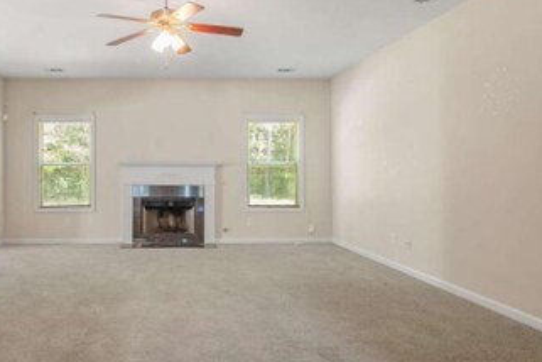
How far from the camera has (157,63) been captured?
18.4 feet

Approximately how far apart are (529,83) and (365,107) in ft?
8.58

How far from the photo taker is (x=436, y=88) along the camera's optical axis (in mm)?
4696

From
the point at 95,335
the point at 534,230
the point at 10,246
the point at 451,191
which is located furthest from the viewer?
the point at 10,246

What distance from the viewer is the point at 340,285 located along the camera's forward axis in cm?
453

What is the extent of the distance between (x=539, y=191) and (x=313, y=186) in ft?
12.4

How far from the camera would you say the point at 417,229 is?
198 inches

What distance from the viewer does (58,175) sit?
6.17 metres

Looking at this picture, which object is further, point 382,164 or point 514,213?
point 382,164

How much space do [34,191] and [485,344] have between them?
19.1 feet

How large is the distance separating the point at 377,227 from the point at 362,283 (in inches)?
54.0

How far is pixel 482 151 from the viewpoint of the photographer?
409cm

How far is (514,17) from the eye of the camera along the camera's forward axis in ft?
12.3

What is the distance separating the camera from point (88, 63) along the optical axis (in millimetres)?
5340

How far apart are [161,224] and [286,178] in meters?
2.13

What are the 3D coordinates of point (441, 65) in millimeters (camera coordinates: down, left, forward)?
(-1112, -1539, 4616)

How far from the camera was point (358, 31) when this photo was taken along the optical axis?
491 centimetres

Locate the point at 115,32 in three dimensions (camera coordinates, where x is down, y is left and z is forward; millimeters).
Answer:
(-1567, 1657, 4257)

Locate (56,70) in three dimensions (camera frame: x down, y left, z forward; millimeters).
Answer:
(-1591, 3073, 5572)

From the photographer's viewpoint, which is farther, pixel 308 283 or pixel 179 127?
pixel 179 127

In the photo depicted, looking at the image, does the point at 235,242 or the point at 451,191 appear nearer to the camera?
the point at 451,191

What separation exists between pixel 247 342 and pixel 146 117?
15.0 feet

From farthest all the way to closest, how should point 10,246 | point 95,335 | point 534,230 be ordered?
point 10,246, point 534,230, point 95,335
